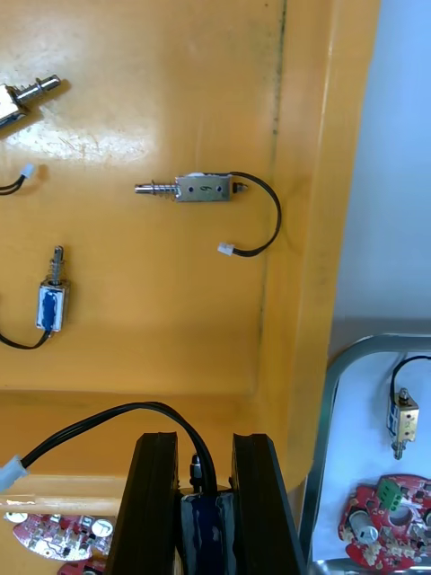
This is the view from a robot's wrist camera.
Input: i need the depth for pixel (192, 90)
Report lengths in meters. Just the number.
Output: 0.19
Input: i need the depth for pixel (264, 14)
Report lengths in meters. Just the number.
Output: 0.18
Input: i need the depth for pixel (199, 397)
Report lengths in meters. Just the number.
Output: 0.25
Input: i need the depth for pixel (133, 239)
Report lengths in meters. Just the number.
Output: 0.21
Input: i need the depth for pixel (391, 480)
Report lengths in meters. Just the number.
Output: 0.27
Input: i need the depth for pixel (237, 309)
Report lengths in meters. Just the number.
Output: 0.23
